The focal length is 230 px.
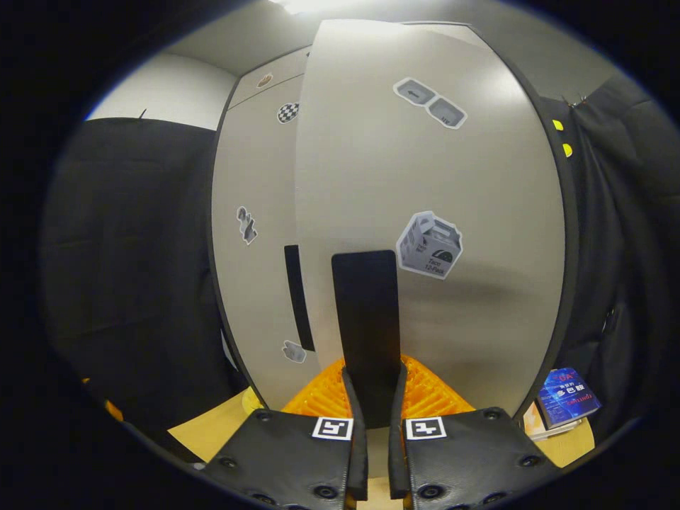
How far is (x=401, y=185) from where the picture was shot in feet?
0.440

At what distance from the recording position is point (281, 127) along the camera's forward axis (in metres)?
0.174

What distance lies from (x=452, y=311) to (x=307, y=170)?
5.91 inches

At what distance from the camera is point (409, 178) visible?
5.22 inches

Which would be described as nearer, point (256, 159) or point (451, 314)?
point (451, 314)

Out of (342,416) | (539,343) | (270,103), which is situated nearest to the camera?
(342,416)

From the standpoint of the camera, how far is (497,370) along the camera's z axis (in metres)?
0.119

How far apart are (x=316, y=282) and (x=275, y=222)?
0.077m

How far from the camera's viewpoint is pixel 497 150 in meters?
0.112

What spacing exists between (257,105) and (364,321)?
252 millimetres

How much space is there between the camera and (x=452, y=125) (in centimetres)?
12.1

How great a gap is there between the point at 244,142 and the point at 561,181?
0.282 metres

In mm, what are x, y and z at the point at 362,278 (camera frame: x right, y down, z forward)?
(11, 14, 116)

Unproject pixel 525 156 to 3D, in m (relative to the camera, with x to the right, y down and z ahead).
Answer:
(0.126, -0.082, 0.105)

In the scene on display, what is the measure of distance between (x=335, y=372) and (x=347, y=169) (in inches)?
5.71

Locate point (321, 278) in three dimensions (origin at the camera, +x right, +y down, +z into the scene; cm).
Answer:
(-1.3, 1.8, 15.5)

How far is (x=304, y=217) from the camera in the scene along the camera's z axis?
0.157 metres

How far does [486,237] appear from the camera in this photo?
12.0 cm

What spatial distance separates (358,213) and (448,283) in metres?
0.077

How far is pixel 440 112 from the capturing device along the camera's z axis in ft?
0.403

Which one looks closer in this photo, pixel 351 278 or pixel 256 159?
pixel 351 278

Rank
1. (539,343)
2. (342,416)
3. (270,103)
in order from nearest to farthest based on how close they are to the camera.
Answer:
1. (342,416)
2. (539,343)
3. (270,103)

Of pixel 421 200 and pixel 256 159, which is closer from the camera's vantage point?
pixel 421 200
